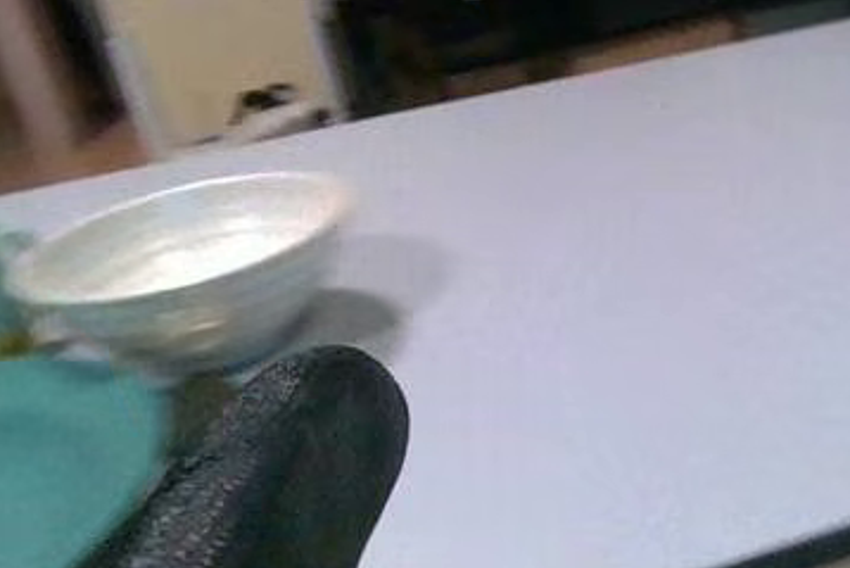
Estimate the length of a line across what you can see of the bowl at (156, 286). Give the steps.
Real size ≈ 12.9 cm
Endpoints: (29, 312), (332, 251)
Size in the image = √((332 − 29)² + (312 − 251)²) = 309 px
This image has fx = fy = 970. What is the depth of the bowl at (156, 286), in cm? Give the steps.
Distance from the camera = focal length × real size ÷ size in the image = 970 × 12.9 ÷ 309 = 40.5 cm
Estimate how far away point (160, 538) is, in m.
0.064
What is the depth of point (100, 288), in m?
0.485
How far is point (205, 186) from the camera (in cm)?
53.6
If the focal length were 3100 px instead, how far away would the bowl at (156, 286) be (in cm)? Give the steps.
Distance from the camera = focal length × real size ÷ size in the image = 3100 × 12.9 ÷ 309 = 129.4 cm
